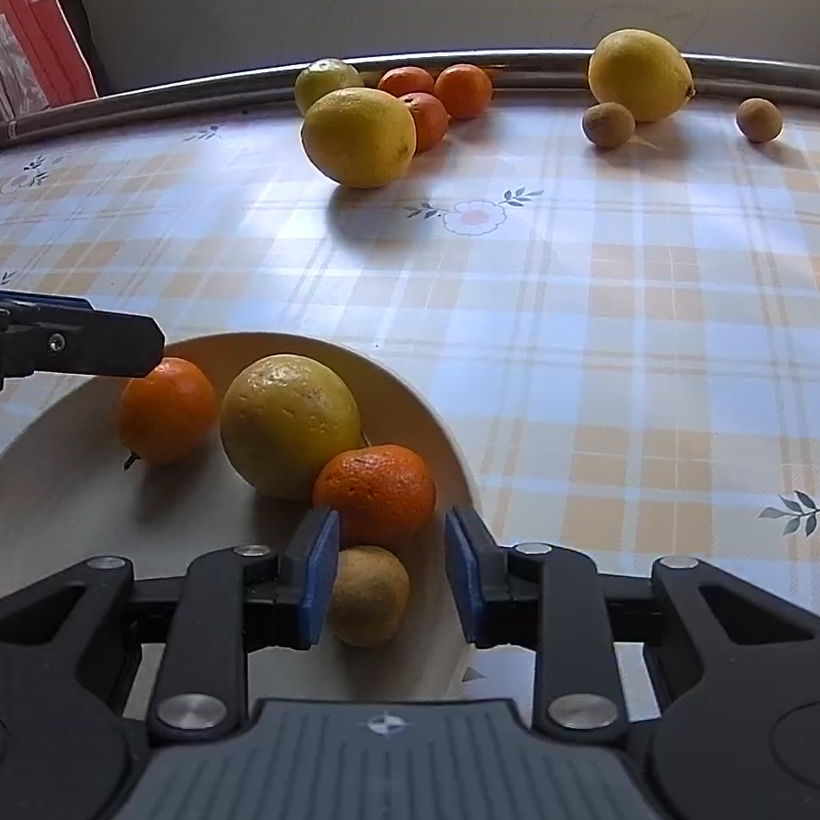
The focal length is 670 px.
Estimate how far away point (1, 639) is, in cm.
6.7
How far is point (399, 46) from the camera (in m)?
1.318
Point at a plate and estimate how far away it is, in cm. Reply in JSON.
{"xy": [35, 526], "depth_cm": 22.3}
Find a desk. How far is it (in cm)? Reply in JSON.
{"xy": [704, 321], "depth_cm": 23.7}
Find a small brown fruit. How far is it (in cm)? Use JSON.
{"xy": [369, 595], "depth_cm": 15.9}
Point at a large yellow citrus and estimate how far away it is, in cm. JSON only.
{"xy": [291, 426], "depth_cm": 19.3}
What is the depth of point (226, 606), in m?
0.077
